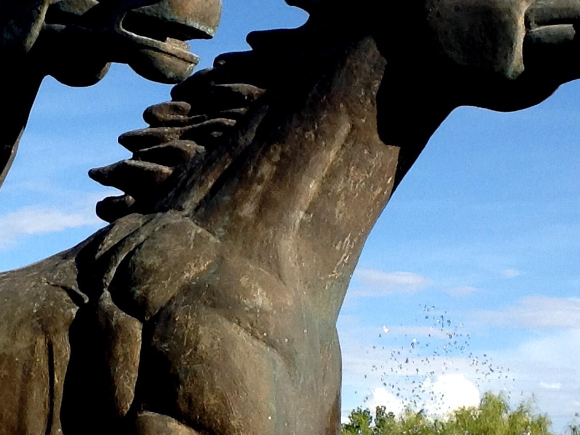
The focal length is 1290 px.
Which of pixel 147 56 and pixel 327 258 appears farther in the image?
pixel 327 258

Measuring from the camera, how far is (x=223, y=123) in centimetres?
426

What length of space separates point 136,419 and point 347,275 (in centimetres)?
84

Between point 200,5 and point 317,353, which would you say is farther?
point 317,353

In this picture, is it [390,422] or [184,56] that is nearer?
[184,56]

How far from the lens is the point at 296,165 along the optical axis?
13.1 ft

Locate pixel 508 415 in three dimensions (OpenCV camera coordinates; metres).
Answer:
(4.02, 3.65, 23.92)

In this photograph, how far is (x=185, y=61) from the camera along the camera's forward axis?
10.2 feet

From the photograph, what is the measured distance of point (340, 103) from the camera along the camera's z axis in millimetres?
4007

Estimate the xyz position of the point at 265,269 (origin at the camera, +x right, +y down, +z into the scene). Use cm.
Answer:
(-7, 15, 382)

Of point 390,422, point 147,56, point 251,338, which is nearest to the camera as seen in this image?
point 147,56

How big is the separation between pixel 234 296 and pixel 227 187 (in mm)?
444

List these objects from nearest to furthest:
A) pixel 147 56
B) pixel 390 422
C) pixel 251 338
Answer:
1. pixel 147 56
2. pixel 251 338
3. pixel 390 422

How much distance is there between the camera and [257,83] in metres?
4.31

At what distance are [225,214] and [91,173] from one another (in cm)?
73

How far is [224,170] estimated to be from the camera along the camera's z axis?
4085 mm

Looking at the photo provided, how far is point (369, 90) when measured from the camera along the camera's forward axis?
4000 mm

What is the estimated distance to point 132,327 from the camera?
3.76 meters

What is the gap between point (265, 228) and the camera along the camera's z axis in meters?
3.91

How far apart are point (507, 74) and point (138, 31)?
1292 mm

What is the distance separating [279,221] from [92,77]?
88cm

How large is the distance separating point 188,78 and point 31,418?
1300 millimetres

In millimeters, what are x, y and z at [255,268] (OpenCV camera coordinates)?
(-103, 149, 3818)
